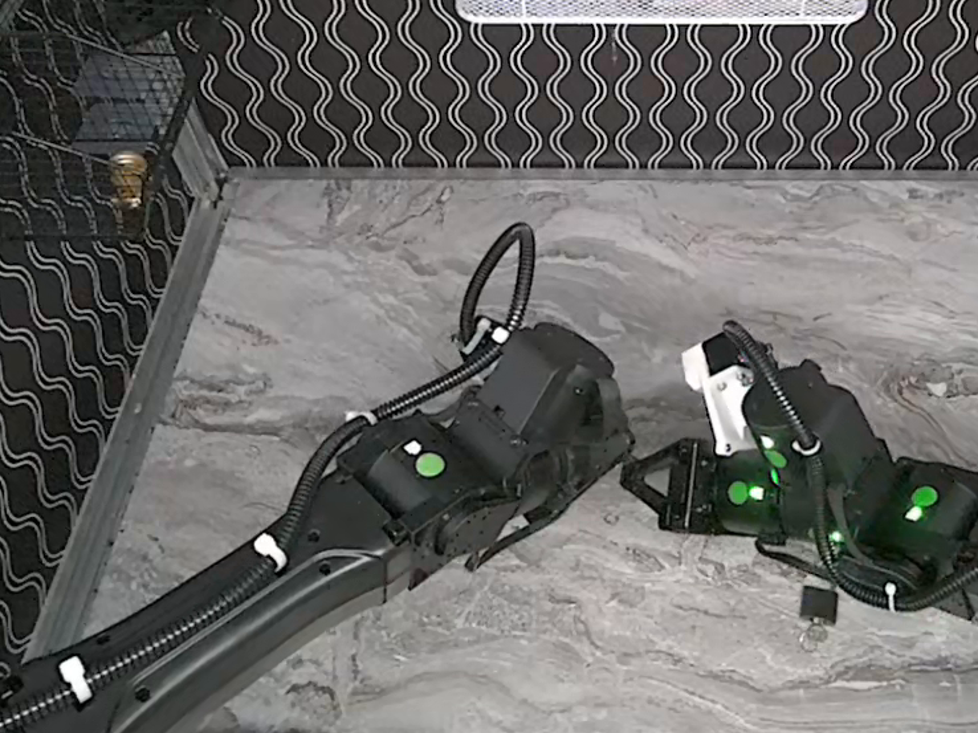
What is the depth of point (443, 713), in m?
0.835
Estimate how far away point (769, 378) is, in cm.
58.0
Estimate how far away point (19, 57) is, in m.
0.893
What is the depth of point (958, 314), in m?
1.100
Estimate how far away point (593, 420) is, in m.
0.605
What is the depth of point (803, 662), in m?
0.861
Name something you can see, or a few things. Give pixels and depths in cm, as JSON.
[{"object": "right black padlock", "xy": [819, 615], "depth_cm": 87.5}, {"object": "black wire basket", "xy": [58, 104], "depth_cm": 94.8}, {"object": "brass object in basket", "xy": [127, 165], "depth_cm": 82.6}]
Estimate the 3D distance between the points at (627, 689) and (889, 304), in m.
0.508
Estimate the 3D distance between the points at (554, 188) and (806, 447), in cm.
69.0
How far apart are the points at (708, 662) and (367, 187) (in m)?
0.686
